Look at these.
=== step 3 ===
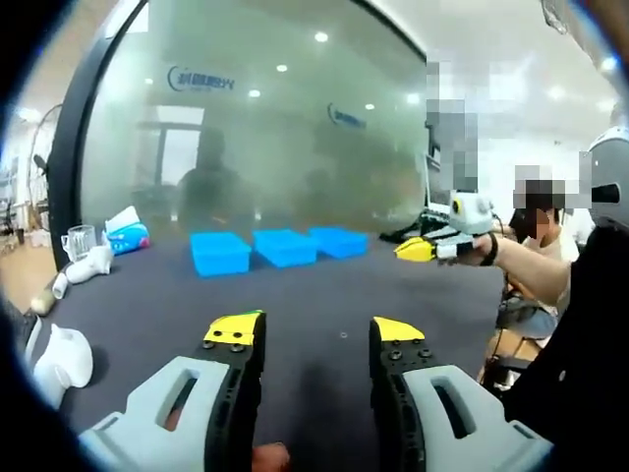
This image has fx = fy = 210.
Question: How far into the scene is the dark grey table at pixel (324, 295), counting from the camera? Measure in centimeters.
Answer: 35.3 cm.

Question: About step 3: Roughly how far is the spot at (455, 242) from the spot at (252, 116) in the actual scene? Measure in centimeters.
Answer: 67.7 cm.

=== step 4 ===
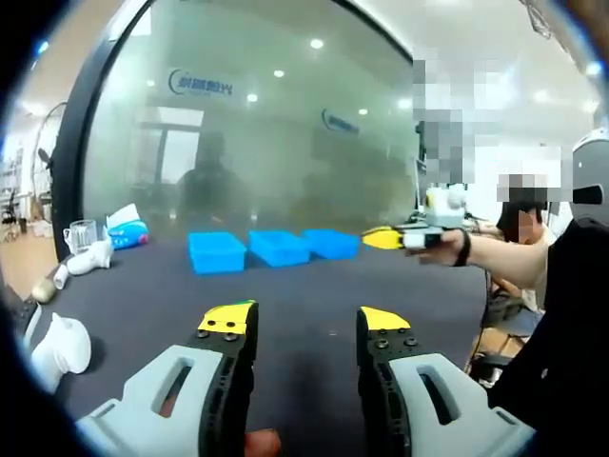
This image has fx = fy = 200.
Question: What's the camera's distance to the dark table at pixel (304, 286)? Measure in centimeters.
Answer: 38.4 cm.

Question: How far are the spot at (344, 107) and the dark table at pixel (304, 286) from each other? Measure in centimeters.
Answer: 83.6 cm.

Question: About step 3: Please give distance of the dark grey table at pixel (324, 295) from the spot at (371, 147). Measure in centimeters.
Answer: 83.0 cm.

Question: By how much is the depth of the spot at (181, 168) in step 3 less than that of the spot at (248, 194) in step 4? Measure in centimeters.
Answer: 17.3 cm.

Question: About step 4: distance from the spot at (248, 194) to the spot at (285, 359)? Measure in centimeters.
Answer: 58.3 cm.

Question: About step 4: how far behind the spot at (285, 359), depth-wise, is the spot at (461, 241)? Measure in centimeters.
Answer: 8.4 cm.

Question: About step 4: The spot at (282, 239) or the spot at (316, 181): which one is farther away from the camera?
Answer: The spot at (316, 181).

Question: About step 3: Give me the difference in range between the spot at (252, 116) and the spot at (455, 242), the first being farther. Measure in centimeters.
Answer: 32.0 cm.

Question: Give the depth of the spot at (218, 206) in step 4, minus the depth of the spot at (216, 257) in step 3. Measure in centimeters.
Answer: 26.3 cm.

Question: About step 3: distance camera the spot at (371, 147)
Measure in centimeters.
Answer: 95.6 cm.

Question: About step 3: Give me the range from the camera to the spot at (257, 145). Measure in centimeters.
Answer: 63.7 cm.

